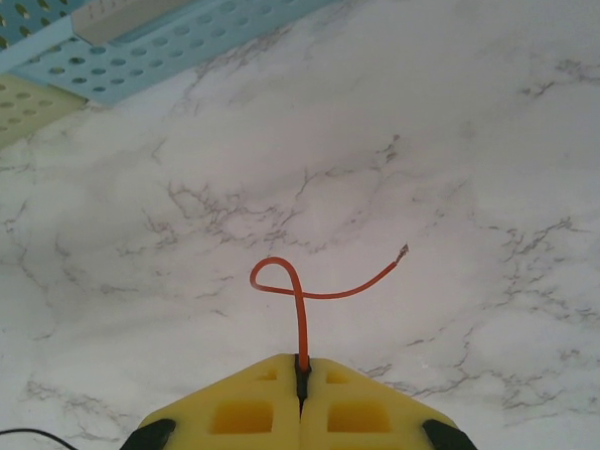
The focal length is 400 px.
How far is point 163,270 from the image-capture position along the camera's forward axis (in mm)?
255

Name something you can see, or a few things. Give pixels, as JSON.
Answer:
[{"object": "red wire", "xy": [299, 328]}]

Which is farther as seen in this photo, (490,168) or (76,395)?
(76,395)

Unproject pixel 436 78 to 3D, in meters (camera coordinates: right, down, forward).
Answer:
(0.073, -0.079, 0.212)

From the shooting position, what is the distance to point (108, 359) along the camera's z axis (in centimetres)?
26.3

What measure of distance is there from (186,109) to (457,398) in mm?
231

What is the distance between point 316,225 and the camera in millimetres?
226

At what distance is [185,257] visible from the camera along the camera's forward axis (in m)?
0.251

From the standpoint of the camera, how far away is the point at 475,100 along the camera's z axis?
20.5 cm

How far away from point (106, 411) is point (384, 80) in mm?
272

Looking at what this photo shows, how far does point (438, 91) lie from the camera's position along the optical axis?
0.211 m

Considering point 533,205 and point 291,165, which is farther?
point 291,165

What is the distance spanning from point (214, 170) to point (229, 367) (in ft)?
0.395

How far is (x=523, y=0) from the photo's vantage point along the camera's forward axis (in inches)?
7.92

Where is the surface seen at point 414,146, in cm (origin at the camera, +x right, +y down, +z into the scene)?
(6.1, -4.2, 21.3)

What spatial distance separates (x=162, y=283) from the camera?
0.254 metres

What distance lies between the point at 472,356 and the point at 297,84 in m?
0.178

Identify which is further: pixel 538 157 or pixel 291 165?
pixel 291 165
